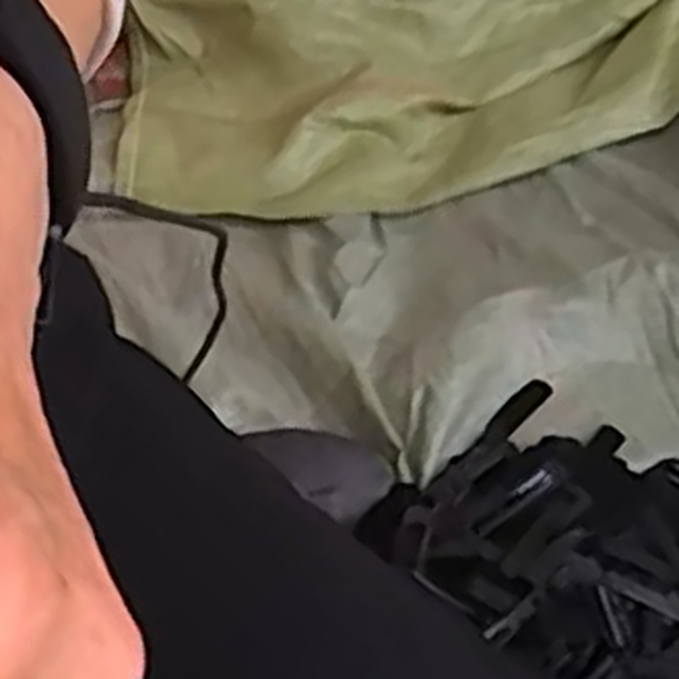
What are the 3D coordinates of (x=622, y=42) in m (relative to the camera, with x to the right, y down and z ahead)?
(0.237, -0.252, 1.037)

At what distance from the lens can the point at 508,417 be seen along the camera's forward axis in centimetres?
82.7

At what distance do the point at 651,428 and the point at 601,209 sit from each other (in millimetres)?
205

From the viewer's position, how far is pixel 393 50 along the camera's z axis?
1.010 meters

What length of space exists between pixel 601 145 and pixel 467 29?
166mm

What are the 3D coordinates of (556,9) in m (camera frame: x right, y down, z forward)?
(0.188, -0.289, 1.067)

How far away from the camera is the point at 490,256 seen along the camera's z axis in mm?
920

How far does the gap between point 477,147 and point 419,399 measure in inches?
10.88

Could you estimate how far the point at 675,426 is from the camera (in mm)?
837

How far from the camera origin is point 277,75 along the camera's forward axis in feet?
3.311

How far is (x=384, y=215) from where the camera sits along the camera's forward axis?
936mm

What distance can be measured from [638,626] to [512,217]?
36.8cm

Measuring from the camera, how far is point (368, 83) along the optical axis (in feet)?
3.225

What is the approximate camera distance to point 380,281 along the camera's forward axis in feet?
2.983

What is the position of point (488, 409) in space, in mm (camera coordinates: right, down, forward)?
(99, 47, 824)

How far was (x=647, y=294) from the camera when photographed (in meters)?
0.892

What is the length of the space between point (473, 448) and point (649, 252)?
0.230m
